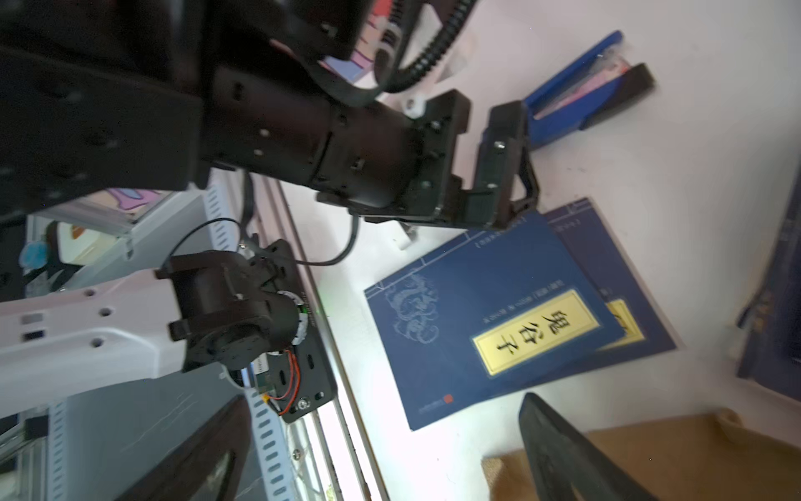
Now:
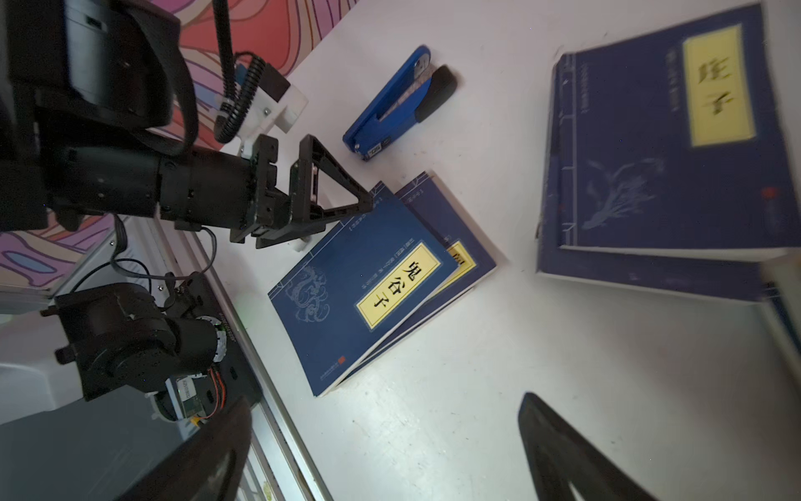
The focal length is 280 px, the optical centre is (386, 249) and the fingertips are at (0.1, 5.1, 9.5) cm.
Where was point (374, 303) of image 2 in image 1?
[497, 344]
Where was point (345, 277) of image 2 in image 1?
[463, 302]
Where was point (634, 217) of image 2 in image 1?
out of view
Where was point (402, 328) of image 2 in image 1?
[528, 384]
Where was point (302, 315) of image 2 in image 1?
[403, 329]
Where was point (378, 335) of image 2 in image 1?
[499, 386]
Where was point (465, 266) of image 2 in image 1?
[629, 336]
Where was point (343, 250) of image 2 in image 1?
[465, 268]
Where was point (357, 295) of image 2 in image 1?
[476, 328]
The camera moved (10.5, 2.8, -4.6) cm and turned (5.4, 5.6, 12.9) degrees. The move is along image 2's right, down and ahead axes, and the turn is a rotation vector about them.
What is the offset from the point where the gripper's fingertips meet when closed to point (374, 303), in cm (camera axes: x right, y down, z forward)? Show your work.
In image 1: (497, 344)
Lens distortion: small
Corrected for the turn = (497, 344) rotated by (-5.4, -5.6, -12.9) degrees = (491, 346)
Parallax in x = 491 - 374 = 117 px
Pixels from centre = 491 - 386 = 105 px
Depth = (focal length × move right - pixels from centre × move ahead) / parallax = (280 × 10.5 - 105 × (-4.6)) / 117 = (2940 - (-483)) / 117 = 3423 / 117 = 29.3 cm
Right of the camera ≈ -1.3 cm
Down from the camera ≈ 5.2 cm
From the fingertips = (right, down, depth) - fingertips = (-1.3, 5.2, 29.3) - (0.1, 5.1, 9.5) = (-1.4, 0.1, 19.8) cm
Between the fingers? no
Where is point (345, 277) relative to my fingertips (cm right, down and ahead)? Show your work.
In image 1: (463, 302)
Lens distortion: small
Corrected for the turn = (463, 302) rotated by (-5.4, -5.6, -12.9) degrees = (448, 312)
Parallax in x = 448 - 345 = 103 px
Pixels from centre = 448 - 386 = 62 px
Depth = (focal length × move right - pixels from centre × move ahead) / parallax = (280 × 10.5 - 62 × (-4.6)) / 103 = (2940 - (-285.2)) / 103 = 3225.2 / 103 = 31.3 cm
Right of the camera ≈ -4.6 cm
Down from the camera ≈ 2.9 cm
From the fingertips = (right, down, depth) - fingertips = (-4.6, 2.9, 31.3) - (0.1, 5.1, 9.5) = (-4.7, -2.2, 21.8) cm
Between the fingers? no
